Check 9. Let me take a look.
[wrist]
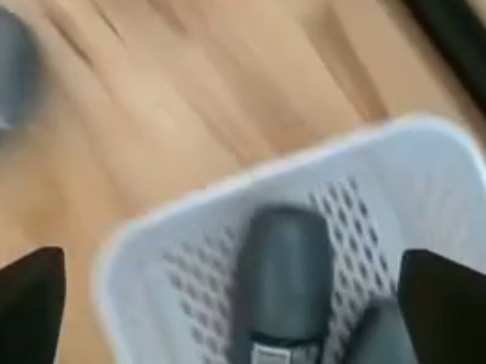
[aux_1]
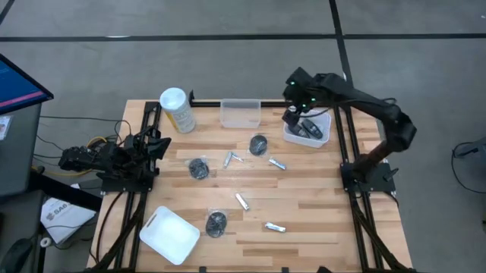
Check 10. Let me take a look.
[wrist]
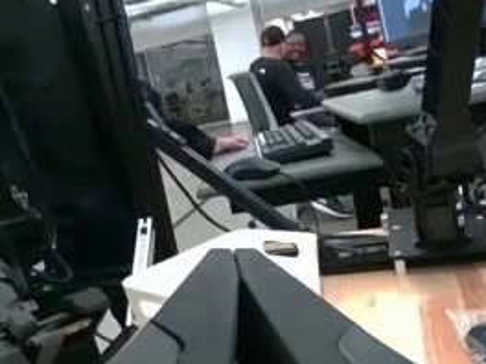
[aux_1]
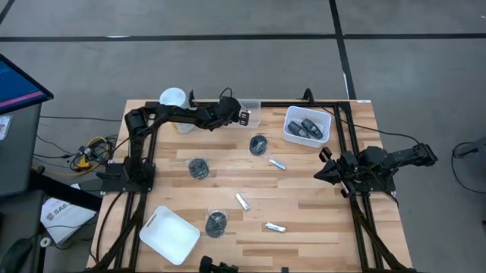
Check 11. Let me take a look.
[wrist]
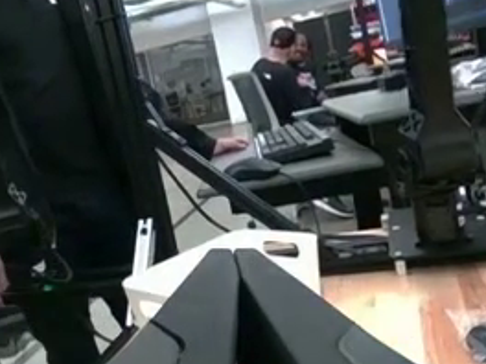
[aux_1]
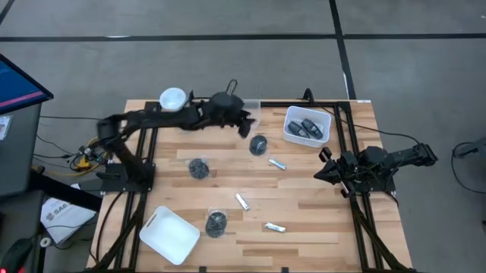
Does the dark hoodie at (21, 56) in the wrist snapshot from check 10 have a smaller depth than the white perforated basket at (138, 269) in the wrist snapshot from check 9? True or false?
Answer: False.
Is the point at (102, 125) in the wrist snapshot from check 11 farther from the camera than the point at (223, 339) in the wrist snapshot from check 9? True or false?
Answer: True.
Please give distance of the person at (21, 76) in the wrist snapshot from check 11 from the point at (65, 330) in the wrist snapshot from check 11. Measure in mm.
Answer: Around 575 mm.
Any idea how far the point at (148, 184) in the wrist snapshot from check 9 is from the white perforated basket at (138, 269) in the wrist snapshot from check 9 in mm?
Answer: Around 42 mm.
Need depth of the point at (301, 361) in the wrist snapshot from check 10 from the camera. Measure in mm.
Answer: Around 67 mm.
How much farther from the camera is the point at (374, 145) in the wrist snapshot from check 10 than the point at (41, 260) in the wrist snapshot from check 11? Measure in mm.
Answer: 258 mm.
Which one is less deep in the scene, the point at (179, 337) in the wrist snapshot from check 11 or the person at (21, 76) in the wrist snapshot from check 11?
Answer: The point at (179, 337) in the wrist snapshot from check 11.
